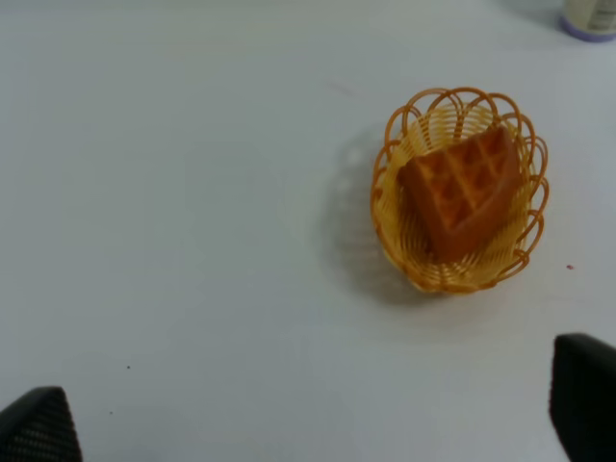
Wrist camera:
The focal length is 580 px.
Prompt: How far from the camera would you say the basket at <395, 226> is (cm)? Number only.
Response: 40.4

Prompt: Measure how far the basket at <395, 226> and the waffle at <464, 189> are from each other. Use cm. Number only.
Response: 5.2

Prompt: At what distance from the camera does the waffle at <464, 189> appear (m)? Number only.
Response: 0.392

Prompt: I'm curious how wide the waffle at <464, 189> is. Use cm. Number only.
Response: 7.4

